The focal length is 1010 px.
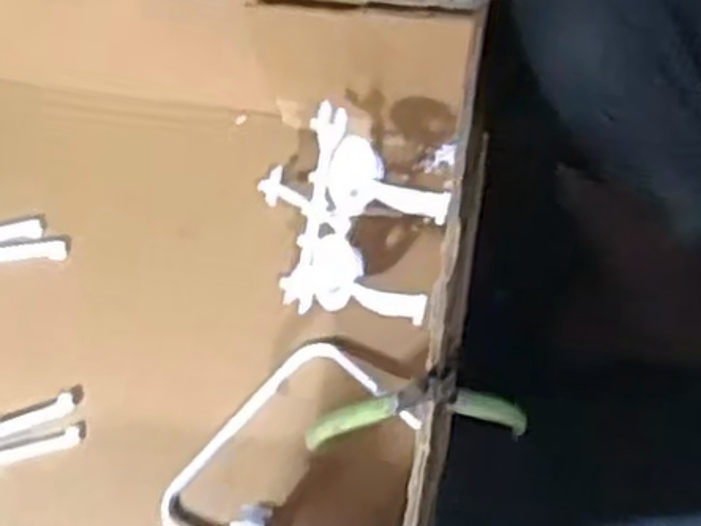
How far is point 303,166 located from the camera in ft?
2.097

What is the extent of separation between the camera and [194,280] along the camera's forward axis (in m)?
0.622

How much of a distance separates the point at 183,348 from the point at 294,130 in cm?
15.3

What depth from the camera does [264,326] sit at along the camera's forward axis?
0.604 m

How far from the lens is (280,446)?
0.575 meters

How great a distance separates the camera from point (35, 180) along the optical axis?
0.639 m

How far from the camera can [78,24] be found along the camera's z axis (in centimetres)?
58.7

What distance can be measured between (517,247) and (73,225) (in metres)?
0.379

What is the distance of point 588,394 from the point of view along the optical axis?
0.828 metres

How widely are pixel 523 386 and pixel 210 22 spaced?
419mm

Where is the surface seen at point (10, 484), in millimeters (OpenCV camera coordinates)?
(-190, 124, 573)

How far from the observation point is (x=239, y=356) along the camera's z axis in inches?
23.60

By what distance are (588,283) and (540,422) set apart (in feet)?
0.403

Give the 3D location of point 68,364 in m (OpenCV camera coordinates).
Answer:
(-0.165, 0.059, 0.599)

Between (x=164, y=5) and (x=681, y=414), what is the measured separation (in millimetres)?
522

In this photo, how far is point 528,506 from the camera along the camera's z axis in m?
0.834

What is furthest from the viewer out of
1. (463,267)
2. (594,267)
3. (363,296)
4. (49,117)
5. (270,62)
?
(594,267)

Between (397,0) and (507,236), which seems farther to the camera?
(507,236)

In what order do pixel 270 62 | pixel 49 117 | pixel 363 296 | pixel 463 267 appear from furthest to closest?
pixel 49 117, pixel 270 62, pixel 363 296, pixel 463 267

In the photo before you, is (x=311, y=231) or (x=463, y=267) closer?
(x=463, y=267)

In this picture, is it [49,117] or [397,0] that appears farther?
[49,117]

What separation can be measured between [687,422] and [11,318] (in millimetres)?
528

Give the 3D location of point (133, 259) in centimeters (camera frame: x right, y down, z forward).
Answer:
(-13.3, -0.2, 62.7)
